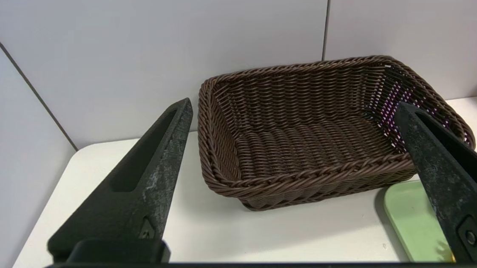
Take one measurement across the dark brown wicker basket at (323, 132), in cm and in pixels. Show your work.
Actual size ≈ 29.9 cm
Edges: (199, 149), (451, 107)
Apparent size = √((451 - 199)² + (149 - 107)²) = 255 px
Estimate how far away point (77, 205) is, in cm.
35.7
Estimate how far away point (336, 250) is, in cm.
30.4
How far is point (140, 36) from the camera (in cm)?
34.7
